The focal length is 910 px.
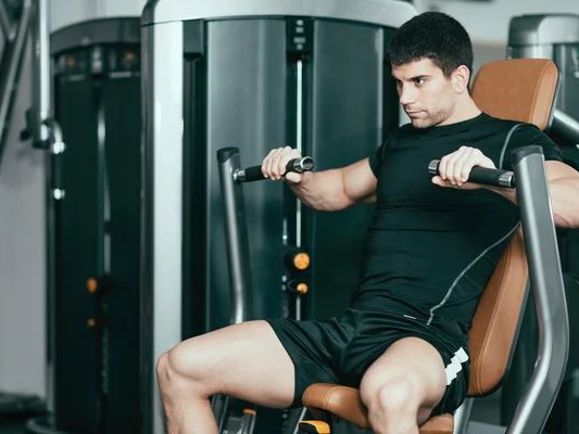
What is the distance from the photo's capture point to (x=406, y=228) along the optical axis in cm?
206

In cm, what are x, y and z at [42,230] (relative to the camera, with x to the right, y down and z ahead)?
(-108, 6, 394)

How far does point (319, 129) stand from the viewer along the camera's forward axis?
259 centimetres

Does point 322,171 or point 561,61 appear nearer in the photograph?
point 322,171

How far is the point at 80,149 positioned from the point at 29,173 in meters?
0.90

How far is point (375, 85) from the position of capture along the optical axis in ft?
8.79

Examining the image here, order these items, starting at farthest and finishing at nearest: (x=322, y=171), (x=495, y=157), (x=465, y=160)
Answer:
(x=322, y=171)
(x=495, y=157)
(x=465, y=160)

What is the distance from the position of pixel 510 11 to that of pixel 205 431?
398cm

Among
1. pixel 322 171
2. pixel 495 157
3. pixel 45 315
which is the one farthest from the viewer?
pixel 45 315

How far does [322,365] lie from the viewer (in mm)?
1989

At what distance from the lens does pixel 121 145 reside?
10.1ft

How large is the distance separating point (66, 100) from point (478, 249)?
1.81m

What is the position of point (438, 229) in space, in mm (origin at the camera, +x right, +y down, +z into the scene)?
(332, 28, 2023)

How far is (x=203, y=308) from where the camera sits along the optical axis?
258 cm

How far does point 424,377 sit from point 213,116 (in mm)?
1099

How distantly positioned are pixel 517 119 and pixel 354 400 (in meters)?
0.77

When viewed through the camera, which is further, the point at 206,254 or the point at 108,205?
the point at 108,205

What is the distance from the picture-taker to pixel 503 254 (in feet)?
6.57

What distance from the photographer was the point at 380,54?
269cm

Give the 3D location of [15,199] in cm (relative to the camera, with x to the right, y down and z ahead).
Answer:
(-123, -8, 405)

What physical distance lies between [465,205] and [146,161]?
1009 millimetres

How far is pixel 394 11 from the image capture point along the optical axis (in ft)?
8.93

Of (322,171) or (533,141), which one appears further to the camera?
(322,171)
